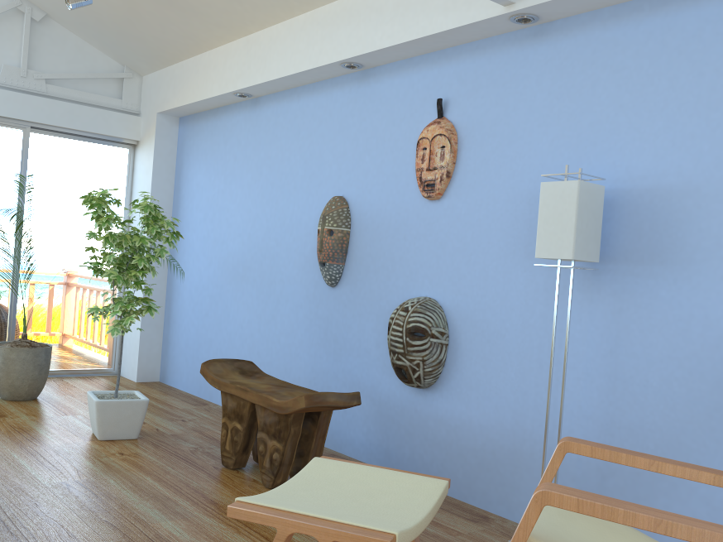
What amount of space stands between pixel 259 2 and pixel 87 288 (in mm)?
2920

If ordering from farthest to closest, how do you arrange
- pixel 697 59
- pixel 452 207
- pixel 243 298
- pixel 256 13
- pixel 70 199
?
pixel 70 199 → pixel 243 298 → pixel 256 13 → pixel 452 207 → pixel 697 59

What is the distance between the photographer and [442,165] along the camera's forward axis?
3.64 metres

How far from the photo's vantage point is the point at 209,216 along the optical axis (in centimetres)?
555

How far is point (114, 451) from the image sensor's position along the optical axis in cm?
382

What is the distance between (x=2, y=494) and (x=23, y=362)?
1940mm

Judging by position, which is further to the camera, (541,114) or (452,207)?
(452,207)

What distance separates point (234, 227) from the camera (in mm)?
5256

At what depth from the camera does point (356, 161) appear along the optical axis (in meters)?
4.22

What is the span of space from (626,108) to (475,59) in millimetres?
893

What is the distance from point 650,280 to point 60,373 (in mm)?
4792

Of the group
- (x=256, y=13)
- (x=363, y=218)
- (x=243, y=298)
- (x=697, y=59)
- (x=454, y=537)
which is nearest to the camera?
(x=697, y=59)

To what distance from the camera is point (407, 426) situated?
3778 mm

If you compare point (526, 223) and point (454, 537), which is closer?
point (454, 537)

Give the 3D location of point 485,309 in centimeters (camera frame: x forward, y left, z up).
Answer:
(343, -58, -18)

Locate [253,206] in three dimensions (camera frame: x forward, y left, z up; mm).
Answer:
(5070, 749, 447)

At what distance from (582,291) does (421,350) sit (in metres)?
0.86

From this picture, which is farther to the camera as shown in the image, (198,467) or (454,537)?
(198,467)

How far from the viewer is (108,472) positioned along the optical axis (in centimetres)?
345

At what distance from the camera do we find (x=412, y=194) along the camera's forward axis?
385 centimetres

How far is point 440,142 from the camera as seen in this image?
3.66m

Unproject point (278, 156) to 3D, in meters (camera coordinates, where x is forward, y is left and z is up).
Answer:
(4.87, 0.55, 0.76)

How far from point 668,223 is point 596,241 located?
267 millimetres
